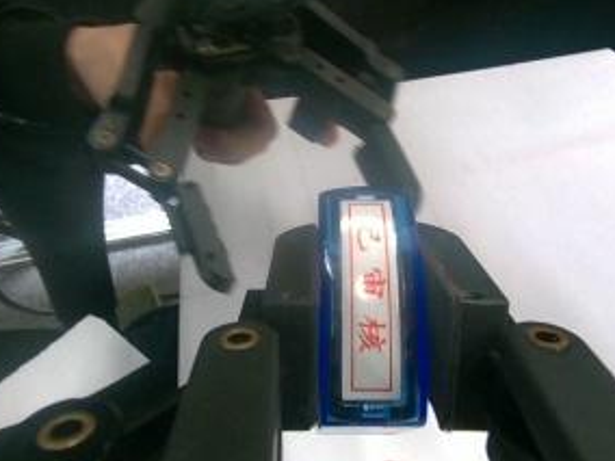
What's the depth of the surface at [55, 258] in this frame? A rough figure will do. Reply in plain English.

The camera sees the surface at [55, 258] at a depth of 46 cm.

Depth-wise, which is further back, the surface at [139, 120] or the stamp at [369, 304]? Reply in plain English.

Between the surface at [139, 120] and the stamp at [369, 304], the object deeper in the scene is the surface at [139, 120].

Is the surface at [163, 260] at a shallower depth than the surface at [603, 291]?

No

